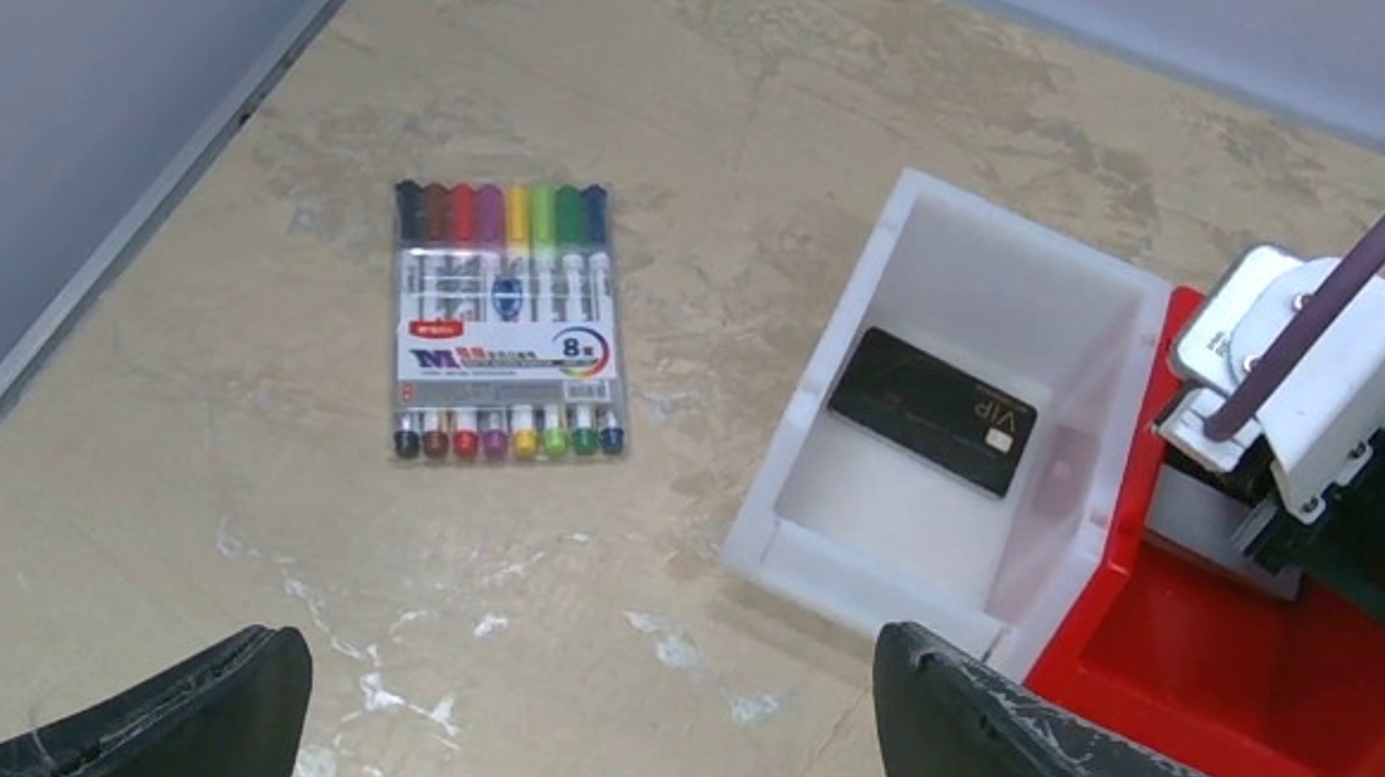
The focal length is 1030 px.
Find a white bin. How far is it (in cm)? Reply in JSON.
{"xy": [873, 539], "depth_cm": 43.3}
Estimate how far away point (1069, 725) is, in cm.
10.1
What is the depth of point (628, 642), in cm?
40.0
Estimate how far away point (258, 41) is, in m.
0.546
